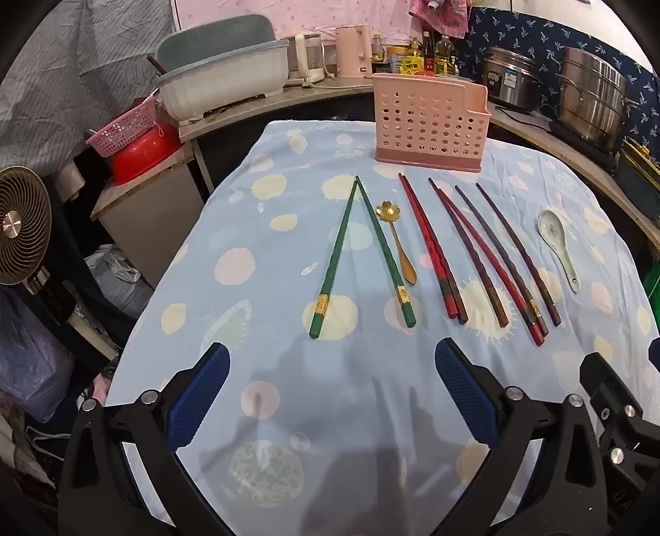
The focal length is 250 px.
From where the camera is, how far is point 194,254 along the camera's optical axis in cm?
27.3

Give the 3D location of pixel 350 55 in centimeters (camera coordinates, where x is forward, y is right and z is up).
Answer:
(74.3, 8.0, 84.1)

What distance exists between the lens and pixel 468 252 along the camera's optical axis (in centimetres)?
24.2

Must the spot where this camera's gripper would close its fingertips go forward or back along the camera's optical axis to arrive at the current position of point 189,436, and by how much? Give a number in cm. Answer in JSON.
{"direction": "back", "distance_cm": 6.6}

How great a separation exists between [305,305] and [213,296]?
9.4cm

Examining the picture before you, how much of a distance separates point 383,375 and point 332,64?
1180 millimetres

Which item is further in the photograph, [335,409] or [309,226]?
[309,226]

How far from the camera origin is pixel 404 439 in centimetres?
13.7

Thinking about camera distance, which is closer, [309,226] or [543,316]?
[543,316]

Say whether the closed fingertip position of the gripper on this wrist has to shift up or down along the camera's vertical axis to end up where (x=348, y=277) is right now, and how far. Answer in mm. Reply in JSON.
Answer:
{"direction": "up", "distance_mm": 26}

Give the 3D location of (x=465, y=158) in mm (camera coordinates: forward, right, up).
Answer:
(344, 219, 179)

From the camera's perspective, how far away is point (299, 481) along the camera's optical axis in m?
0.121

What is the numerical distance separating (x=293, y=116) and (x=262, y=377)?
27.53 inches

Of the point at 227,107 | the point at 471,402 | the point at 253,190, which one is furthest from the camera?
the point at 227,107

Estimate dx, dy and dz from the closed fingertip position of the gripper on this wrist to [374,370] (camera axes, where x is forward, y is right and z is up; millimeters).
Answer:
(44, 32, -41)

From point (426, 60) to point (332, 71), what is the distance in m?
0.468

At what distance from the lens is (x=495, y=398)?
6.3cm

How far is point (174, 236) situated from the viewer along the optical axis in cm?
68.1

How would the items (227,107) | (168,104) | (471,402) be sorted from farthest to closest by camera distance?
(227,107)
(168,104)
(471,402)

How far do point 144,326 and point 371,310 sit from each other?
23.2cm

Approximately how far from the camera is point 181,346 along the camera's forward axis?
193 millimetres

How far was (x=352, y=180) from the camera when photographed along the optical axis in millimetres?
345

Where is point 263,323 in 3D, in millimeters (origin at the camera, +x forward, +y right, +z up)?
(207, -57, -48)

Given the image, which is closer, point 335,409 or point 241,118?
point 335,409

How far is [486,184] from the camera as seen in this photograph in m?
0.321

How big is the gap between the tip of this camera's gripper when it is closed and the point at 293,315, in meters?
0.088
